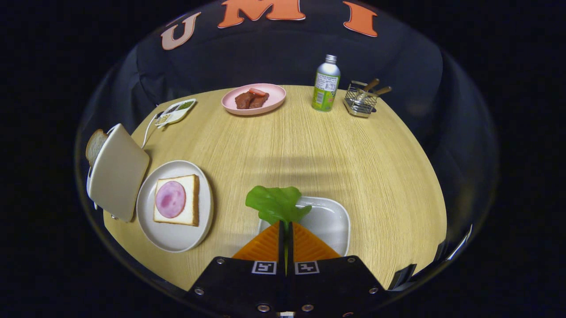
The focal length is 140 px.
Prompt: Could you estimate how far the bottle located at <326, 88> is from the camera?
Response: ~12.8 inches

Prompt: What's the distance to point <330, 259> from the camera position?
Response: ~2.7 inches

Prompt: Depth estimate for point <190, 222>, please.
Response: ~6.9 inches

Prompt: How much farther off is point <192, 119> than point <360, 157>?
Response: ~3.1 inches

Prompt: Which is the more distant of point <312, 155> and point <228, 128>?
Response: point <228, 128>

Prompt: distance from camera to point <367, 217>?
Response: ~8.6 inches

